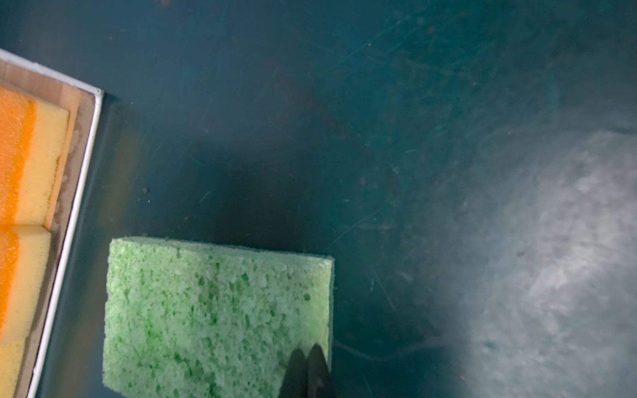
distance from camera to pixel (348, 125), in cm? Estimated at 10.7 centimetres.
For this image, is pixel (587, 284) less than 3.7 centimetres away from the camera? True or false? False.
Estimate the camera's range to pixel (135, 307). I need it in cm. The camera is 10.4 centimetres from pixel (135, 307).
How much distance lies between pixel (587, 284) and pixel (135, 307), point to point, in cm? approx 16.0 centimetres
Pixel (265, 25) is how far from the camera, in cm? Roughly 12.4 centimetres from the viewpoint.
At what distance from the camera does pixel (149, 118) appear, in cm? That's 14.6 centimetres.
Along the optical axis, what's the offset from pixel (303, 292) to pixel (155, 158), in cm? Close to 5.9 centimetres.
Pixel (155, 158) to pixel (348, 125), how far, in cm? It's about 11.1 centimetres.
